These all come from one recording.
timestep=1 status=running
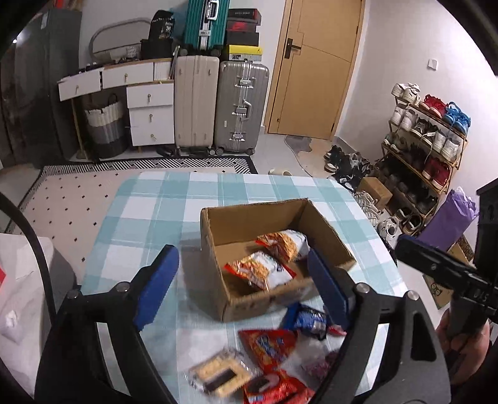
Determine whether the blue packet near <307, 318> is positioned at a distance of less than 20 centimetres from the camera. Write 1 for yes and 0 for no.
0
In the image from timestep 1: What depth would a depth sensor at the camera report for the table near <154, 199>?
Approximately 50.0 centimetres.
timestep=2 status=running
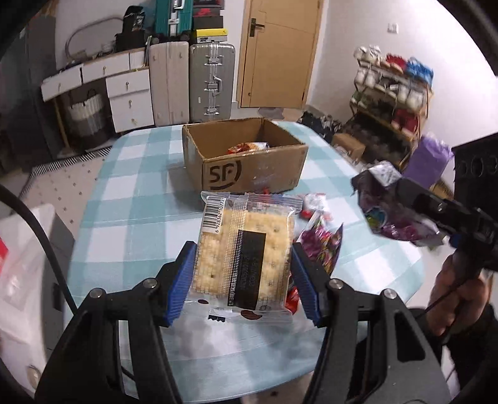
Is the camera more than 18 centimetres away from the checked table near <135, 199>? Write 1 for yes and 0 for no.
1
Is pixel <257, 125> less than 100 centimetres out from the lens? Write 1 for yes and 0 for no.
1
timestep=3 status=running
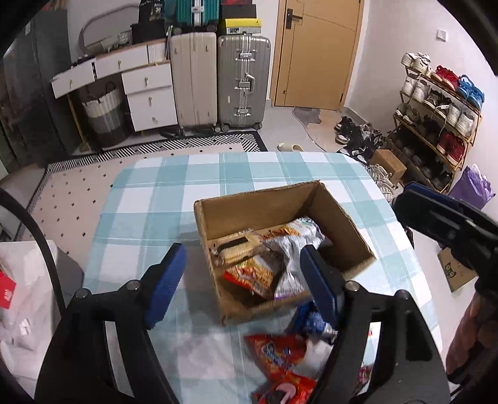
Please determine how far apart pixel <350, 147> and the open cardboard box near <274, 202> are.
About 169.6 centimetres, straight-line.
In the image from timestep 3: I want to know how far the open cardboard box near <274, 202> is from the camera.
Looks like 33.9 centimetres.
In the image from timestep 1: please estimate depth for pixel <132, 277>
Somewhere near 32.1 centimetres.
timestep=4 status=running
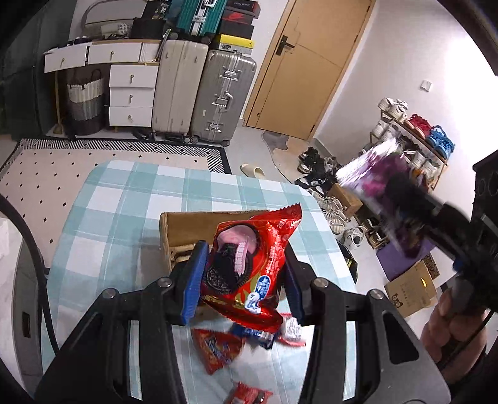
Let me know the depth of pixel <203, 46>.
About 107.4 centimetres.
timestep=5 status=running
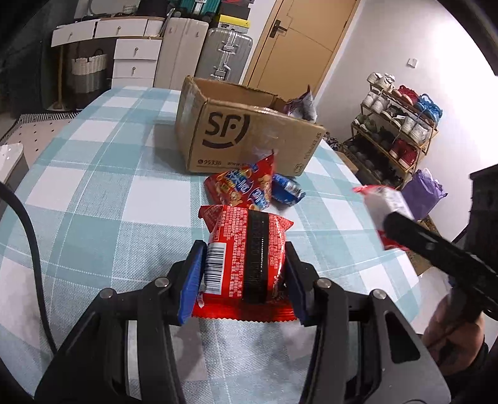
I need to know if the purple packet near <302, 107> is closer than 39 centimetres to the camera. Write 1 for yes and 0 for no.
1
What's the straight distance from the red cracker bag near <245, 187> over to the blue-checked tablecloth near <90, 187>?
Roughly 21.8 centimetres in a straight line.
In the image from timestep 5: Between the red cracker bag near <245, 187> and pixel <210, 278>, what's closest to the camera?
Pixel <210, 278>, by the look of it.
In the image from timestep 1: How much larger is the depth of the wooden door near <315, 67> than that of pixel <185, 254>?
Roughly 141.4 centimetres farther from the camera.
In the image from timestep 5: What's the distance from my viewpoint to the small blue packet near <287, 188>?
Looks like 29.9 centimetres.
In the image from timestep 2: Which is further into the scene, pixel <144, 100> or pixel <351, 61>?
My answer is pixel <351, 61>.
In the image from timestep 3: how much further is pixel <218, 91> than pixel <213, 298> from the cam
Around 103.8 centimetres, I think.
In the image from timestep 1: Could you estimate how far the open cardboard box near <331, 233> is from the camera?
35.0 centimetres or so.
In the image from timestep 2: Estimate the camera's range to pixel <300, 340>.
Depth: 22.5 centimetres.
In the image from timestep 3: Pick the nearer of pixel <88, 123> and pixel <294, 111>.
Should be pixel <88, 123>.
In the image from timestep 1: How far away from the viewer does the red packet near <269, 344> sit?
It's about 24.4 centimetres away.
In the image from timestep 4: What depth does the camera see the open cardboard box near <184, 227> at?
Somewhere near 40.5 centimetres.
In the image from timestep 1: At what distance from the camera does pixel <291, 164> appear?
That's 185.3 centimetres.
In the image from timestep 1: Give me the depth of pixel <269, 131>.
That's 230.6 centimetres.
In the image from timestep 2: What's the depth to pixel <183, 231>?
I'd estimate 35.1 centimetres.
